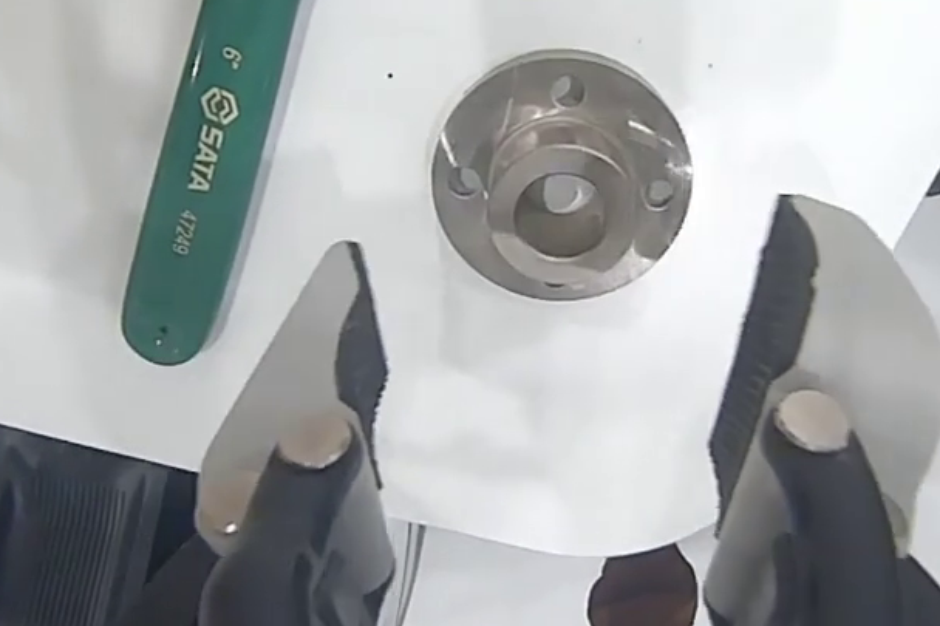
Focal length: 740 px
[request] Would you say the round metal flange at 558,164 is wider than 2.2 cm? Reply YES or NO.
[reply] YES
[request] The round metal flange at 558,164 is how far from the camera? Roughly is fine.
[reply] Somewhere near 15 cm.
